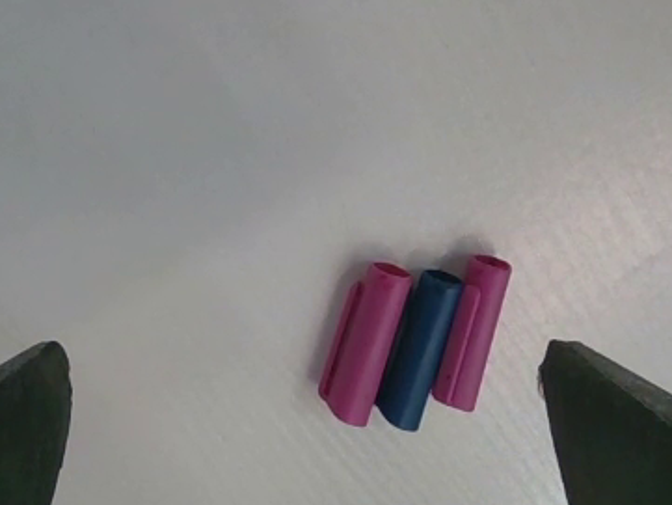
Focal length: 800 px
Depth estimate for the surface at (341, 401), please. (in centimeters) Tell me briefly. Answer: About 20.4 centimeters from the camera.
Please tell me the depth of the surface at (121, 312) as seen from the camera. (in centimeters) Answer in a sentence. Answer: The camera is 19.5 centimeters from the surface at (121, 312).
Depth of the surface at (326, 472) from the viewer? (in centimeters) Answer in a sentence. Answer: It's 22.1 centimeters away.
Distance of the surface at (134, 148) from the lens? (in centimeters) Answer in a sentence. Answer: It's about 18.3 centimeters away.
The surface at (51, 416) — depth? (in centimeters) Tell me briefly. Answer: 13.6 centimeters from the camera.
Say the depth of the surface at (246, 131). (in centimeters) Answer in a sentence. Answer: The depth is 18.7 centimeters.
